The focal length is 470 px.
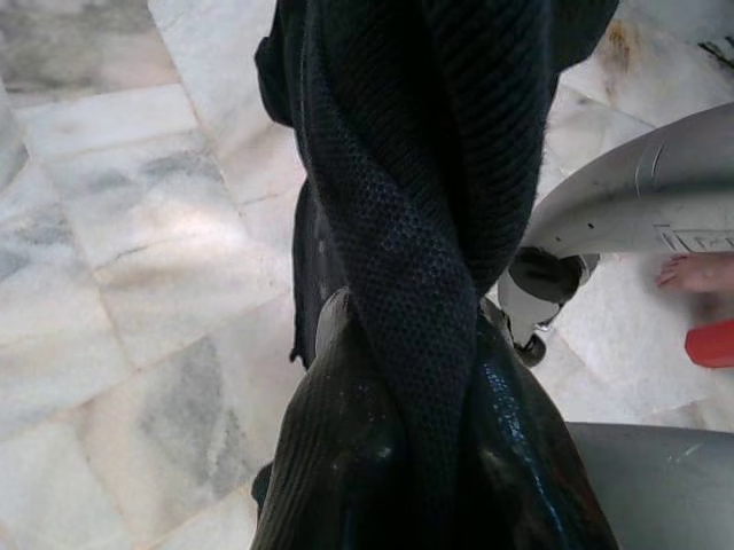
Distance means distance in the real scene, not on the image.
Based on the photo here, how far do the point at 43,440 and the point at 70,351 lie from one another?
0.142 metres

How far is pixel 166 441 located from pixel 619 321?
2.823 feet

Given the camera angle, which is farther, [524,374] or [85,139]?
[85,139]

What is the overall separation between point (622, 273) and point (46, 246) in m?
1.098

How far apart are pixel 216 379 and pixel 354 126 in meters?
0.788

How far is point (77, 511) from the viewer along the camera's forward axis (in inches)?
27.68

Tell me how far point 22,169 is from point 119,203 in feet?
0.639

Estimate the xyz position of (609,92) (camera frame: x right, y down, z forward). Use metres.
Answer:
(0.572, -0.439, 1.099)

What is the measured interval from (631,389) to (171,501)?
0.838m

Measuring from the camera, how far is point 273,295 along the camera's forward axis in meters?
0.829

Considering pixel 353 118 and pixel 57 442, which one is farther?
pixel 57 442

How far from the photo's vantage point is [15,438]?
722 mm

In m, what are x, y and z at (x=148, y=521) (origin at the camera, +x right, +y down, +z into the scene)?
(-0.346, 0.385, 0.708)

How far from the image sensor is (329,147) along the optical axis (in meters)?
0.063

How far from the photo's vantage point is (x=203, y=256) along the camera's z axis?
0.834 metres

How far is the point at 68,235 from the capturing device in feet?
2.686

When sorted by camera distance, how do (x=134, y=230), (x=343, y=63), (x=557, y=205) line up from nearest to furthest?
(x=343, y=63) < (x=557, y=205) < (x=134, y=230)

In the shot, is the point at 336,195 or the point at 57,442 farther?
the point at 57,442

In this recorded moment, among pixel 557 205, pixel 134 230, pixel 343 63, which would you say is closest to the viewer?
pixel 343 63

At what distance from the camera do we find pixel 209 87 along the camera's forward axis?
3.052ft

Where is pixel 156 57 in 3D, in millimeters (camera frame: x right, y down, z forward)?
(-442, -446, 937)

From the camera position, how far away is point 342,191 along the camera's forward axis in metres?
0.062

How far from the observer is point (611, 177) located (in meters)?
0.371
